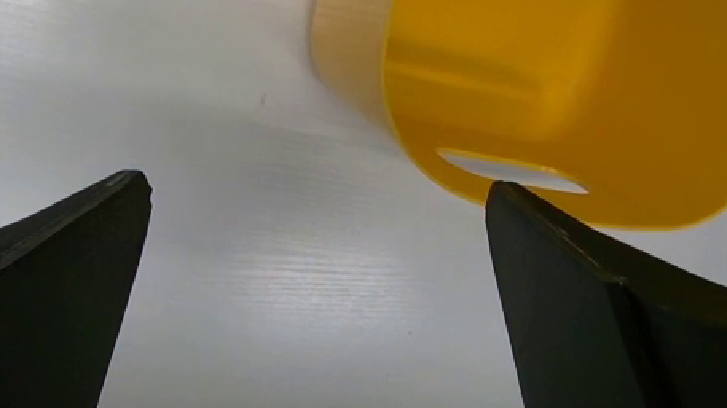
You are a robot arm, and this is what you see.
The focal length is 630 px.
Input: How far must I translate sideways so my jaws align with the orange-yellow plastic bin at (x=632, y=72), in inches? Answer in a sentence.
Output: The side-to-side move that centers the gripper on the orange-yellow plastic bin at (x=632, y=72) is 6.7 inches right.
Input: How far ahead of your fingertips is the orange-yellow plastic bin at (x=632, y=72), counting only the way the gripper faces, in inches? Answer in a sentence.
Output: To be level with the orange-yellow plastic bin at (x=632, y=72), the gripper must still advance 6.4 inches.
